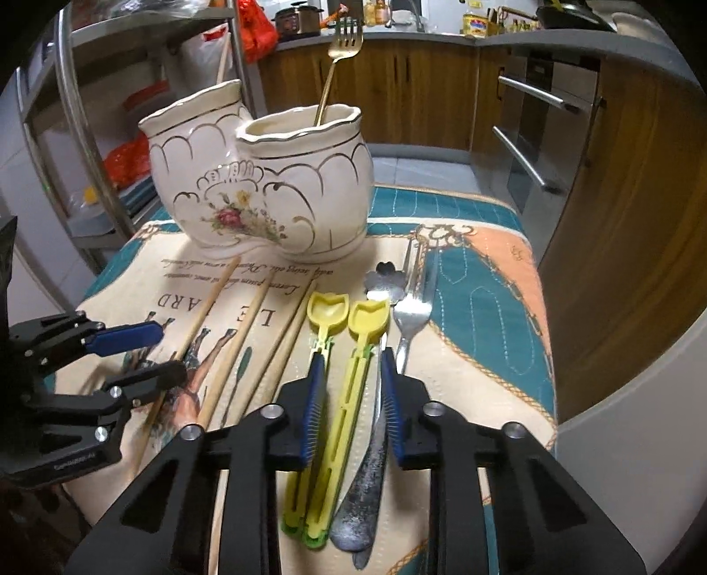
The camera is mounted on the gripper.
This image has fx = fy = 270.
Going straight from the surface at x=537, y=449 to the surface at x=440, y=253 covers 6.2 inches.
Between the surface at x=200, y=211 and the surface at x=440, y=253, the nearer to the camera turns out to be the surface at x=200, y=211.
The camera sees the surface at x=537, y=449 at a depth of 2.1 inches.
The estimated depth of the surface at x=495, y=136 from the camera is 34.7 inches.
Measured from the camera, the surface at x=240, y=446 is 2.4 inches away.
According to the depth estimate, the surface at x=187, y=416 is 4.8 inches from the camera.
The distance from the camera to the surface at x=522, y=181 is 26.7 inches.
